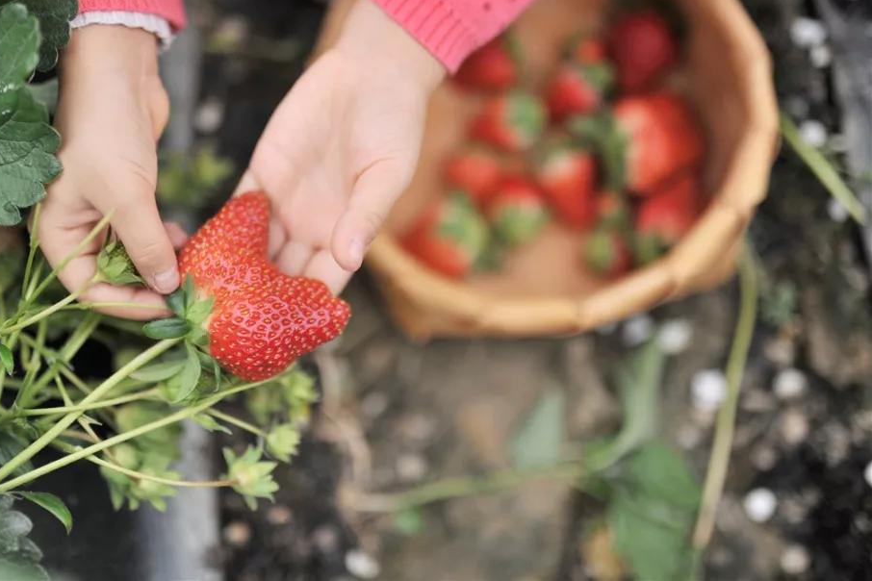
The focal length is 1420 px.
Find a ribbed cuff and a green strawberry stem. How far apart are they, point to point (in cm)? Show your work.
Ribbed cuff: pixel (414, 7), depth ≈ 60.5 cm
Green strawberry stem: pixel (726, 409), depth ≈ 78.7 cm
Gap across the image ≈ 26.4 cm
Depth gap = 78.7 - 60.5 = 18.2 cm
Straight-line distance = √(gap across the image² + depth gap²) = √(26.4² + 18.2²) = 32.1 cm
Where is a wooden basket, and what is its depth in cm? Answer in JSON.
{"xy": [556, 254], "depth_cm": 80.5}
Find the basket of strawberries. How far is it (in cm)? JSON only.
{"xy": [586, 152], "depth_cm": 79.8}
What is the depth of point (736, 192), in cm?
71.7
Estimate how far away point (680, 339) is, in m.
0.813
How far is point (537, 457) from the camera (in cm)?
76.7
